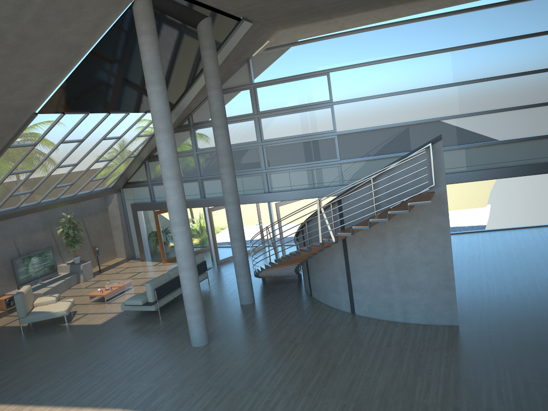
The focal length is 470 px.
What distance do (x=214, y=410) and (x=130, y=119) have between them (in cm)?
888

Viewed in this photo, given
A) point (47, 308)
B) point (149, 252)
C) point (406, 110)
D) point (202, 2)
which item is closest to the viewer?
point (202, 2)

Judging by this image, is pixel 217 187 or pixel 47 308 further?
pixel 217 187

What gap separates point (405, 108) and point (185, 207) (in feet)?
24.9

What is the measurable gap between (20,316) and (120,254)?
756 centimetres

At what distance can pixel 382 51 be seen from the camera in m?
13.7

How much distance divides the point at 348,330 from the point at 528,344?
319cm

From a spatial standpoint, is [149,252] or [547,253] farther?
[149,252]

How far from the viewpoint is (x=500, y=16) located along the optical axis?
42.3 ft

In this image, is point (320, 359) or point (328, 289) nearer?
point (320, 359)

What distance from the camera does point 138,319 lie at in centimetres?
1194

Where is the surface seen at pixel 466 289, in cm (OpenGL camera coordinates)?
(440, -191, -1081)

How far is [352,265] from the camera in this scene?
10.0m

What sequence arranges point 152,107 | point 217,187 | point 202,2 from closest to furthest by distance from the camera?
point 152,107, point 202,2, point 217,187

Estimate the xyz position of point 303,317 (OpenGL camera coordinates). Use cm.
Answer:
(65, -249, -1053)

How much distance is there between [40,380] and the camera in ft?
30.4

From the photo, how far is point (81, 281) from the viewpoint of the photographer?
53.9ft

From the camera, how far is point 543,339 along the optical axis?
8063 millimetres

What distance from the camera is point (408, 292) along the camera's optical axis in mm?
9327

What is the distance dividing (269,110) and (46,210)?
28.3 feet

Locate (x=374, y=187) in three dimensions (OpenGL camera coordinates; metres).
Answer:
(1.98, 0.35, -9.29)

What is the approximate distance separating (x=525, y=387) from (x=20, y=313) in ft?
37.2

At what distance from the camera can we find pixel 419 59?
44.2 ft
